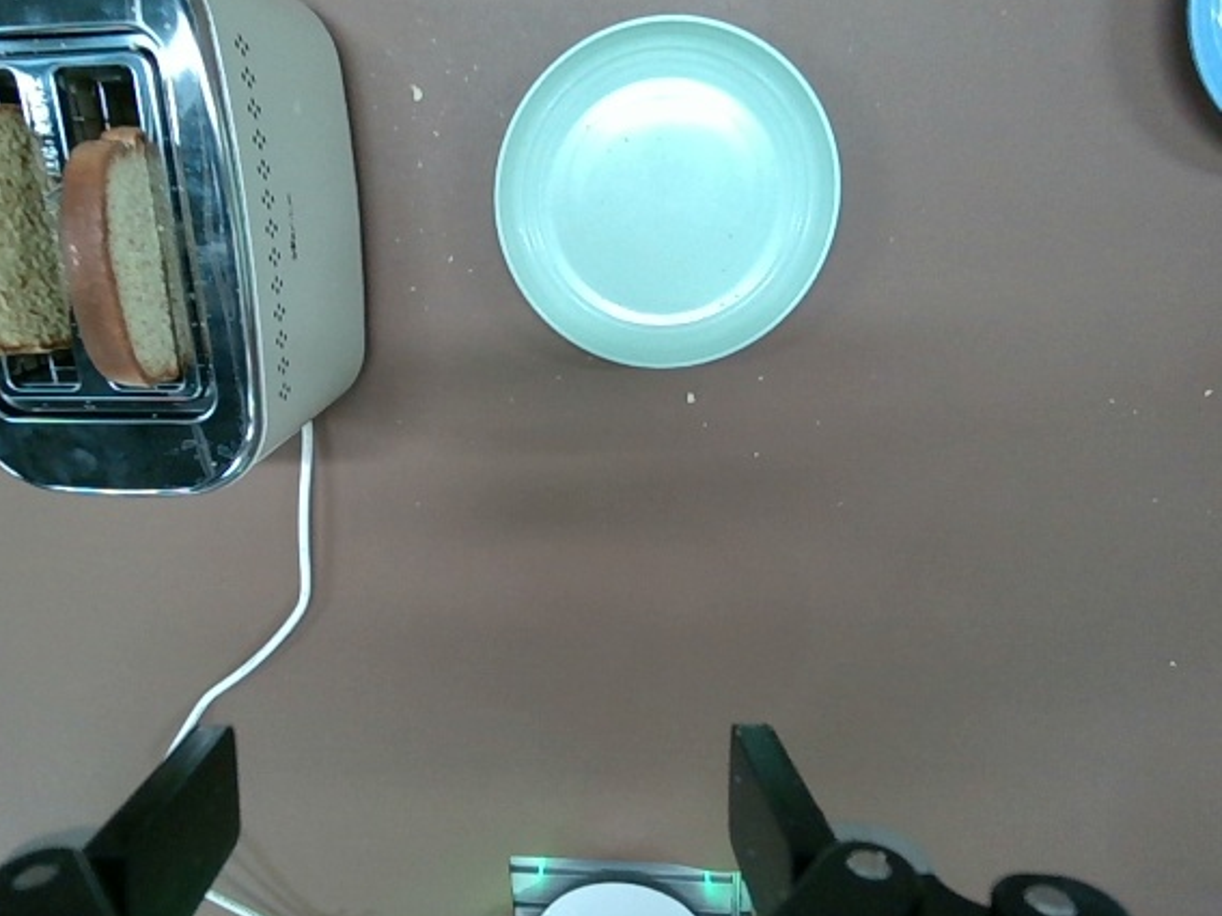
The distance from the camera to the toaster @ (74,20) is 334 mm.
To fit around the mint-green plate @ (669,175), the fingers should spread 198 mm.
